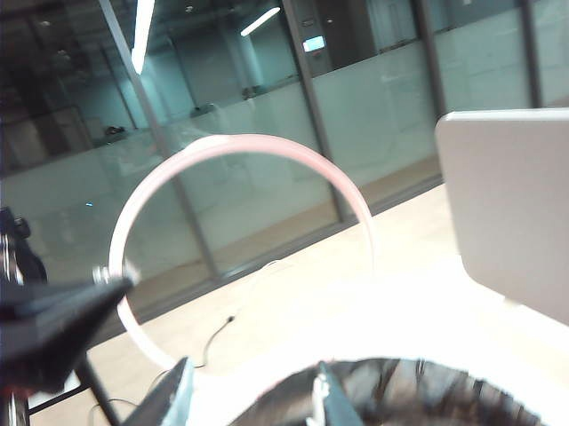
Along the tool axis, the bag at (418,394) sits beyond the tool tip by 11 cm.
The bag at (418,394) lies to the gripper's right.
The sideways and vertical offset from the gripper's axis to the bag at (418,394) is 9 cm to the right and 17 cm down.
